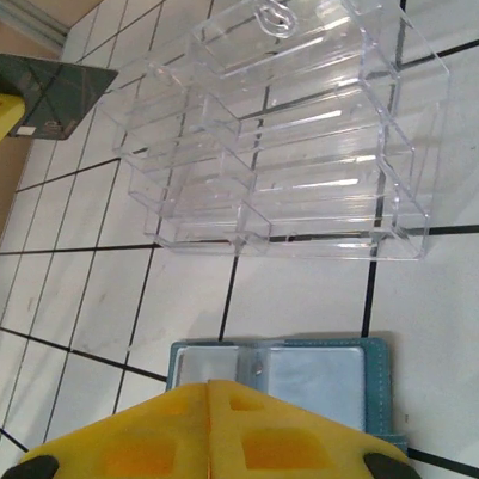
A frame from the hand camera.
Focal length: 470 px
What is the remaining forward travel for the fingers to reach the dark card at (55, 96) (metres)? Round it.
0.17
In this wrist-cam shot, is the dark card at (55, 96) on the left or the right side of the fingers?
left
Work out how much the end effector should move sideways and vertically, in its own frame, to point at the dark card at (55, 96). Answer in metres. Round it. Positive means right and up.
(-0.07, 0.03)
